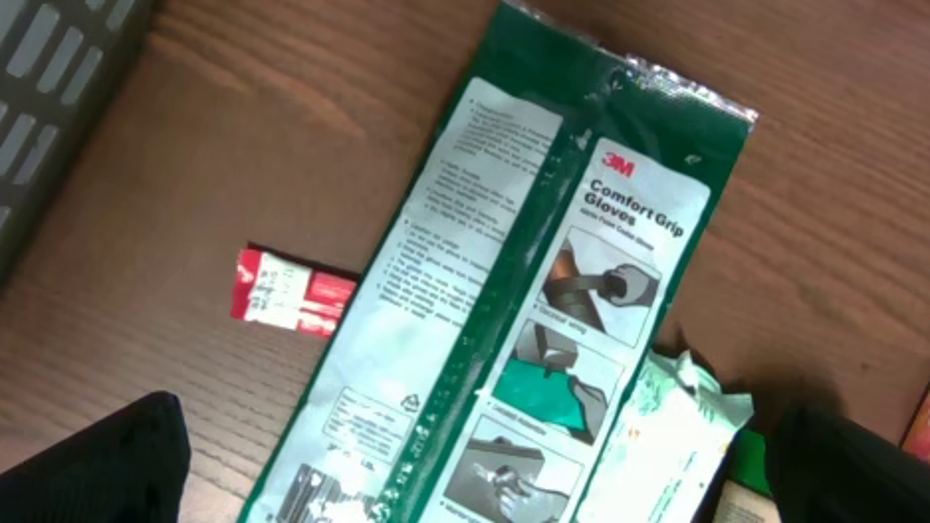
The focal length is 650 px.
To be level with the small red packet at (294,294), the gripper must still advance 18.3 centimetres.
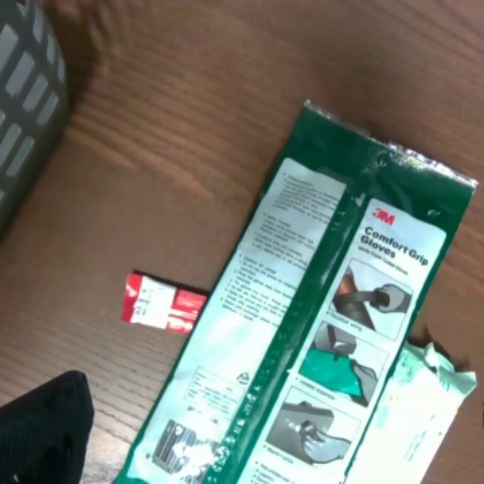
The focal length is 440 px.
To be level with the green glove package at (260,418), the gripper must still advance 13.3 centimetres.
